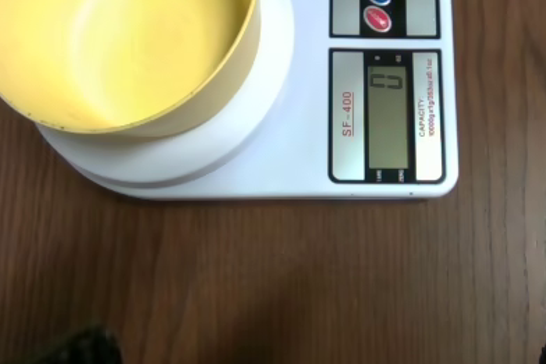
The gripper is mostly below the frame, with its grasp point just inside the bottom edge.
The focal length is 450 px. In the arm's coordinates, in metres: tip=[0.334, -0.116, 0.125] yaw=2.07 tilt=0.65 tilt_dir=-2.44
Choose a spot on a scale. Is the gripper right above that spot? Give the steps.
Scale: at (302, 151)
Going straight down, the gripper lands at: (369, 308)
Error right in the image ≈ -0.030 m
Error up in the image ≈ 0.074 m
Image right, in the arm's axes = (cos(yaw), sin(yaw)) = (cos(2.07), sin(2.07)) = (-0.479, 0.878)
Image up, in the arm's axes = (-sin(yaw), cos(yaw)) = (-0.878, -0.479)
Move = error right × image right + error up × image up = -0.030 × (-0.479, 0.878) + 0.074 × (-0.878, -0.479) = (-0.051, -0.062) m
Target = tip + move = (0.334, -0.116) + (-0.051, -0.062) = (0.283, -0.178) m
Distance to move = √((-0.051)² + (-0.062)²) = 0.080 m
Lined up (within 0.02 m)? 0.080 ≥ 0.02, so no
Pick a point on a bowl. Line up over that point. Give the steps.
Bowl: at (113, 25)
Going straight down, the gripper lands at: (369, 308)
Error right in the image ≈ -0.120 m
Error up in the image ≈ 0.134 m
Image right, in the arm's axes = (cos(yaw), sin(yaw)) = (cos(2.07), sin(2.07)) = (-0.479, 0.878)
Image up, in the arm's axes = (-sin(yaw), cos(yaw)) = (-0.878, -0.479)
Move = error right × image right + error up × image up = -0.120 × (-0.479, 0.878) + 0.134 × (-0.878, -0.479) = (-0.060, -0.170) m
Target = tip + move = (0.334, -0.116) + (-0.060, -0.170) = (0.274, -0.286) m
Distance to move = √((-0.060)² + (-0.170)²) = 0.180 m
Already lined up (within 0.02 m)? 0.180 ≥ 0.02, so no
